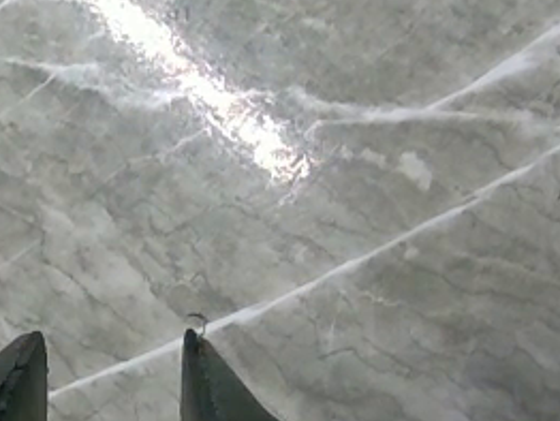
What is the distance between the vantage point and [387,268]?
0.198 meters

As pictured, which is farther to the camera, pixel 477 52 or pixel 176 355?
pixel 176 355

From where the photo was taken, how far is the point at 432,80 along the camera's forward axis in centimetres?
18.6

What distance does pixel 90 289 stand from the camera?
23.3 cm

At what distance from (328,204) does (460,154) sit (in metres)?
0.032

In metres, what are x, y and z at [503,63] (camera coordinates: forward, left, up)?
(0.180, -0.044, 0.030)

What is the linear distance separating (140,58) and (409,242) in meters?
0.081

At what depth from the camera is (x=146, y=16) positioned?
21.0 cm

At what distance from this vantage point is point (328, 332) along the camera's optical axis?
20.6 centimetres

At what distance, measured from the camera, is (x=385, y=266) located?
0.649 ft

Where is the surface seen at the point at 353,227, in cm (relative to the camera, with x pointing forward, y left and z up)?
(19.9, -1.6, -0.4)

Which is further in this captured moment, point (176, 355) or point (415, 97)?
point (176, 355)

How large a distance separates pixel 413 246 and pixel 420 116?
0.095ft

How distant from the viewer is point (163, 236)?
22.0 cm

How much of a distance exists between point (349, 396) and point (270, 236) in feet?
0.142

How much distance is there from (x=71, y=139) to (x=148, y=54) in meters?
0.034

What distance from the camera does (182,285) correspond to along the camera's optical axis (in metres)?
0.220

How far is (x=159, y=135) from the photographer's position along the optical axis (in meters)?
0.215

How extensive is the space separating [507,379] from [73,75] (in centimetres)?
13.1

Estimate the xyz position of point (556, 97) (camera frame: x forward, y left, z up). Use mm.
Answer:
(178, -54, 22)
